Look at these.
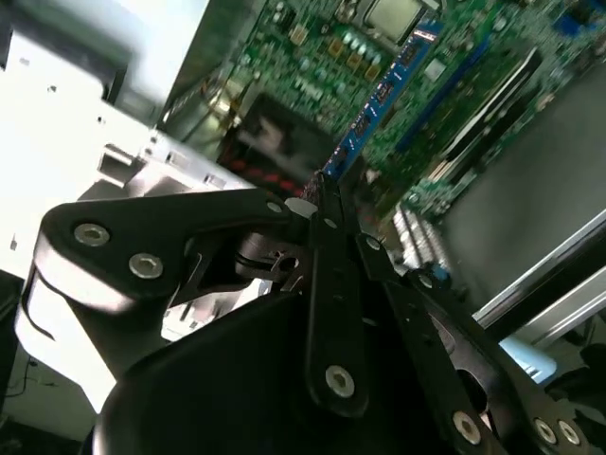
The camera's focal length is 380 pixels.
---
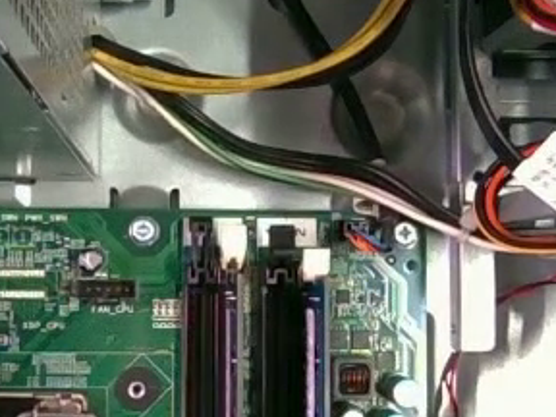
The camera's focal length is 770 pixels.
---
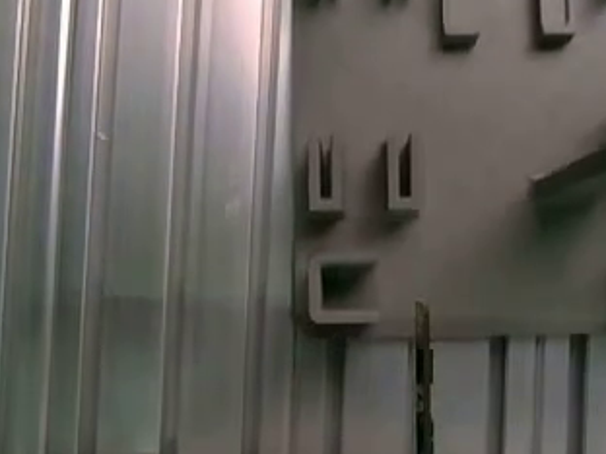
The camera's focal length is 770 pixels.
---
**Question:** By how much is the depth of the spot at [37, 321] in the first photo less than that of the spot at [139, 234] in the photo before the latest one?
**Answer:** 0.125m

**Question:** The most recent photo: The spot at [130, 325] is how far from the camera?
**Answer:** ~0.381m

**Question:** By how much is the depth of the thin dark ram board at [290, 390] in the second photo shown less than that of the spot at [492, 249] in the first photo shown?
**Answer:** 0.105m

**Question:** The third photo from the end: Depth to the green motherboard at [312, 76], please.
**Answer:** ~0.319m

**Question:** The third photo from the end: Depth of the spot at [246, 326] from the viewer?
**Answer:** ~0.077m

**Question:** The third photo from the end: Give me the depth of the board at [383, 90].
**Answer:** ~0.169m

